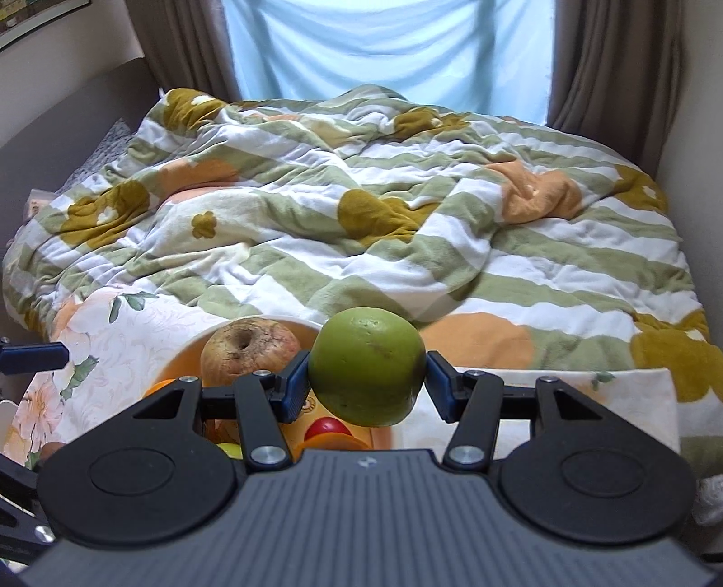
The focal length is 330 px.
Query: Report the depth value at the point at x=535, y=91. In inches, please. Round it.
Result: 40 in.
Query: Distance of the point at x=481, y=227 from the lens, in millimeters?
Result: 566 mm.
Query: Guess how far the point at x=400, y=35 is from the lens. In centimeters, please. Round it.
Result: 102 cm.
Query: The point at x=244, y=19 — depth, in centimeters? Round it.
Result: 107 cm.
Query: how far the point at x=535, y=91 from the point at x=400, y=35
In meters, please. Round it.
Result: 0.55 m.
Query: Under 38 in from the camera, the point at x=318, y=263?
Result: Yes.
